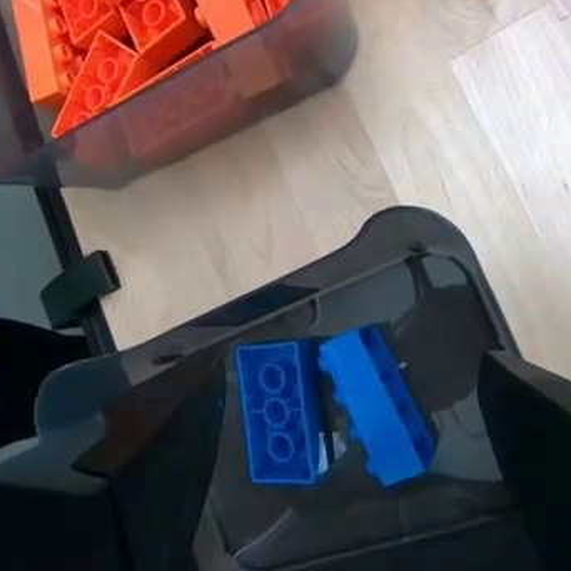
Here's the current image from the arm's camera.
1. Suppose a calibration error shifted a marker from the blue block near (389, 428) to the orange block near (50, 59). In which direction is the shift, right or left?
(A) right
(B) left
(B) left
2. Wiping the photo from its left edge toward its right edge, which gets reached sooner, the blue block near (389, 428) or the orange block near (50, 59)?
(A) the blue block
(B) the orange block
(B) the orange block
